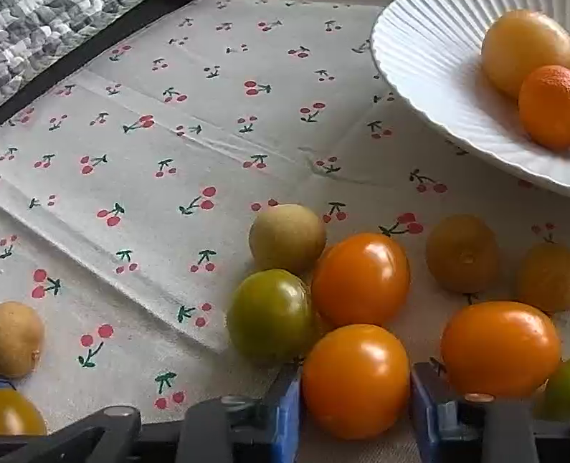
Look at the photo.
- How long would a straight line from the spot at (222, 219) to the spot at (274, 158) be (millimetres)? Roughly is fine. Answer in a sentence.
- The spot at (222, 219) and the spot at (274, 158) are 43 mm apart.
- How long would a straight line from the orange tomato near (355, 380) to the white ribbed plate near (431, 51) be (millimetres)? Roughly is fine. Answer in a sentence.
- The orange tomato near (355, 380) and the white ribbed plate near (431, 51) are 188 mm apart.
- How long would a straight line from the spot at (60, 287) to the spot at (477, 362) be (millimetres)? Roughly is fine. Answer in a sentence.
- The spot at (60, 287) and the spot at (477, 362) are 161 mm apart.
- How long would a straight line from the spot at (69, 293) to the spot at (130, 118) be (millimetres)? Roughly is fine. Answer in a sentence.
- The spot at (69, 293) and the spot at (130, 118) are 117 mm apart.
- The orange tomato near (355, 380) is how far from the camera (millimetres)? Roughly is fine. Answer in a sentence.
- The scene depth at the orange tomato near (355, 380) is 125 mm.
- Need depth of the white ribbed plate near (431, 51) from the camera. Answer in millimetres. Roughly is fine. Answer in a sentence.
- The white ribbed plate near (431, 51) appears at a camera distance of 252 mm.
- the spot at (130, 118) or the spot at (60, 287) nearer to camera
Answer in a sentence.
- Of the spot at (130, 118) and the spot at (60, 287), the lower depth value goes to the spot at (60, 287).
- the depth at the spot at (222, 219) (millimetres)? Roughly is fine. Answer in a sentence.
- The camera sees the spot at (222, 219) at a depth of 222 mm.
